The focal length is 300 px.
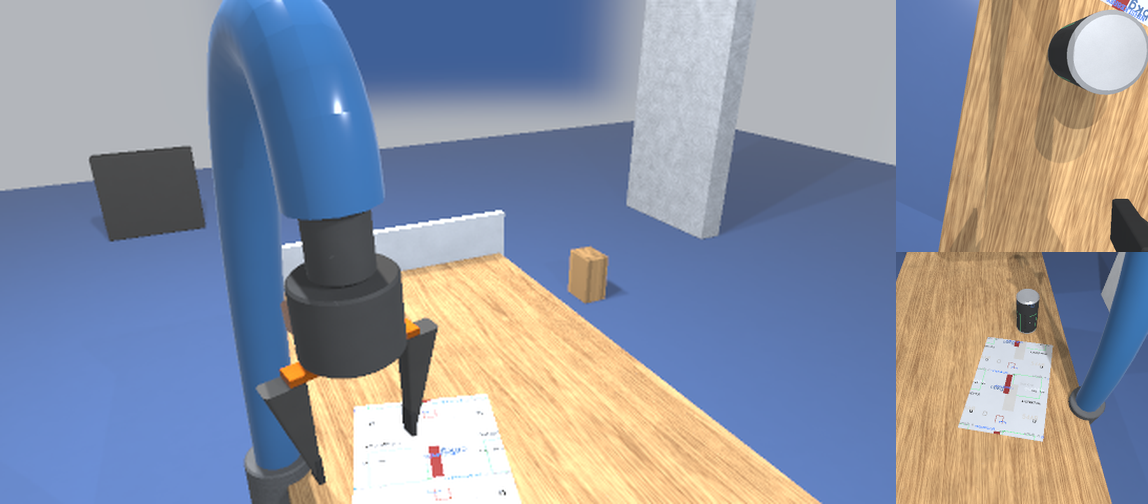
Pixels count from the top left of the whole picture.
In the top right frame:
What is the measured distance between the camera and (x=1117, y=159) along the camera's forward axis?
1.290 ft

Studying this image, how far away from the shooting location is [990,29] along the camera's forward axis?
346mm

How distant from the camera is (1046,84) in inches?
14.37

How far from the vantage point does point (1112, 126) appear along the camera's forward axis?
0.382 m

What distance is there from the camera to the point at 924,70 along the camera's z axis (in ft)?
3.164

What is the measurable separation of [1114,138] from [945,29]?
730 mm

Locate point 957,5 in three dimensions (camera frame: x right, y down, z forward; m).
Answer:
(-0.198, -0.370, 0.924)

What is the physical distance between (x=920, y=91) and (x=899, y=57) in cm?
12.2

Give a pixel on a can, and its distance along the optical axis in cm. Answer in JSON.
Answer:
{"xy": [1100, 52], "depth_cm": 23.9}

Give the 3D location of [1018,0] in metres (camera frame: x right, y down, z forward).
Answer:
(-0.004, -0.142, 0.341)

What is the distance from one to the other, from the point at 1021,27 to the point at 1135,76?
6.14 inches

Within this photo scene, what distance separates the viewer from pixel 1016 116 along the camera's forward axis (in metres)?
0.373

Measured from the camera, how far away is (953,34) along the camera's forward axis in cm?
94.3

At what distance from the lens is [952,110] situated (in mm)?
1000
